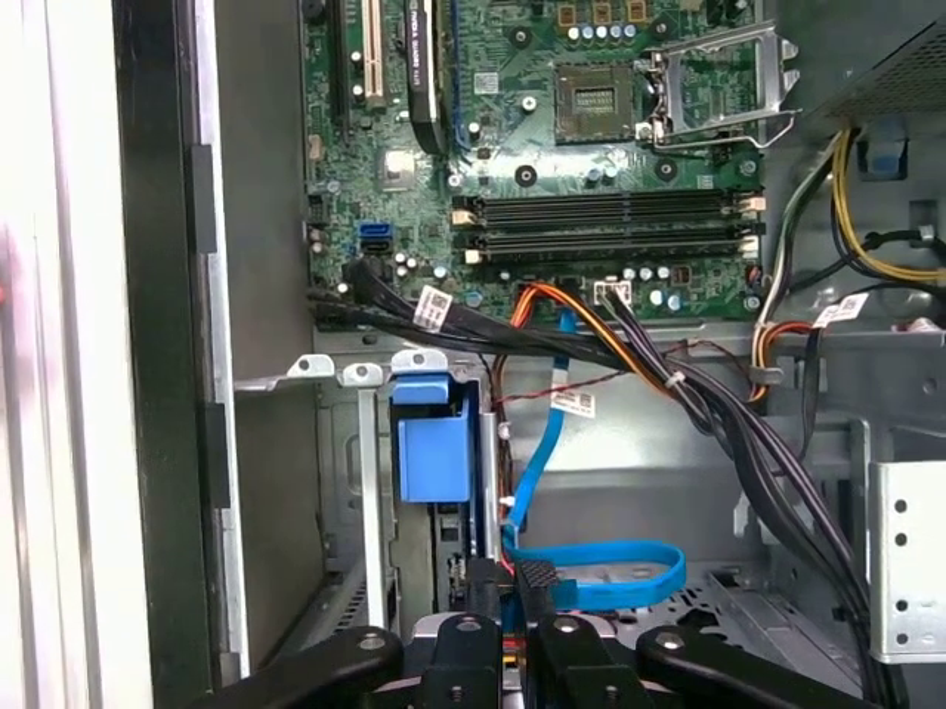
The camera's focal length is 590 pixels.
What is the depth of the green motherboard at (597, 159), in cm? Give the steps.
Physical size ≈ 24.5 cm
Edge pixels: (308, 159), (760, 159)
Apparent size = 760 - 308 = 452 px
Depth = focal length · physical size / apparent size = 590 · 24.5 / 452 = 32.0 cm
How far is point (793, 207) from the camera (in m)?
0.307
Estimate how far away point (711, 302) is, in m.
0.317
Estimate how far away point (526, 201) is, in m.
0.312
